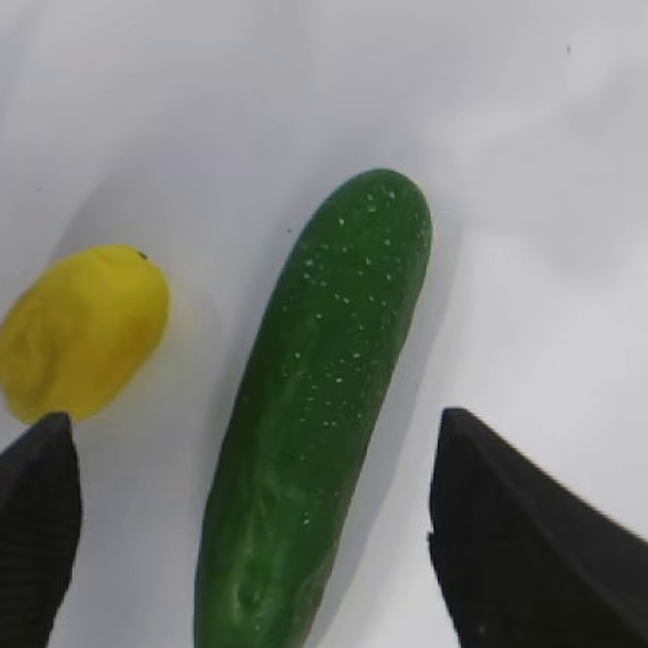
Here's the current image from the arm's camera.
1. Rotate the picture 90 degrees clockwise. Does the lemon end up above or below the cucumber?
A) above
B) below
A)
2. In a mirror-image copy of this photo, is the lemon to the right or left of the cucumber?
A) right
B) left
A)
